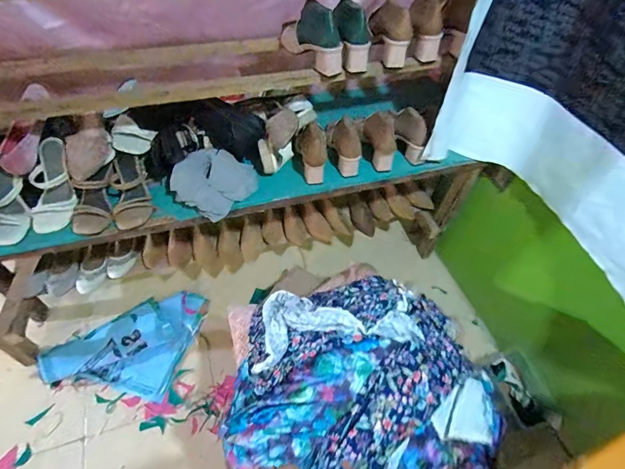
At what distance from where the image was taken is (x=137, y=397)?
1.164 meters

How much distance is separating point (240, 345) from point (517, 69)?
965mm

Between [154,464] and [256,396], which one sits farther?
[154,464]

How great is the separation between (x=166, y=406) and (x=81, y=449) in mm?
255

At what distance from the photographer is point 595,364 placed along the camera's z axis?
3.503ft

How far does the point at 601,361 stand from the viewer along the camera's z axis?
3.456 feet

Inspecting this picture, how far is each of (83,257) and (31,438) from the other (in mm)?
567

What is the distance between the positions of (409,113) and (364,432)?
31.77 inches

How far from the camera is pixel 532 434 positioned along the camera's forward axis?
44.36 inches

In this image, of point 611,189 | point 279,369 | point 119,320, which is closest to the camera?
point 279,369

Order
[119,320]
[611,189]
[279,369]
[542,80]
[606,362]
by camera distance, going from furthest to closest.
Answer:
1. [119,320]
2. [606,362]
3. [542,80]
4. [611,189]
5. [279,369]

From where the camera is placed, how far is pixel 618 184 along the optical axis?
78.5cm

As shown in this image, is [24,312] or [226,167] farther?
[24,312]

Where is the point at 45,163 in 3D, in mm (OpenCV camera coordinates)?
(-619, -164, 828)

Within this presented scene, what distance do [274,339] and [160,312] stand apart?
738 millimetres

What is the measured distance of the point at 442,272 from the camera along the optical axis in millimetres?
1475

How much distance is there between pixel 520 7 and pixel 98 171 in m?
1.042

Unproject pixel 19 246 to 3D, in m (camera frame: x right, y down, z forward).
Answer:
(-0.662, 0.027, 0.807)

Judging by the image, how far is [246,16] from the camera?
98.0 cm

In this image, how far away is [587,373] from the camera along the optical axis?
108.3 cm

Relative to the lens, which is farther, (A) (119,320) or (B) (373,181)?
(A) (119,320)

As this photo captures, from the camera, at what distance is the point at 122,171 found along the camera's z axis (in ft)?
2.884

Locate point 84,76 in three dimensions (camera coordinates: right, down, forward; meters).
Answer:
(-0.581, -0.403, 0.911)
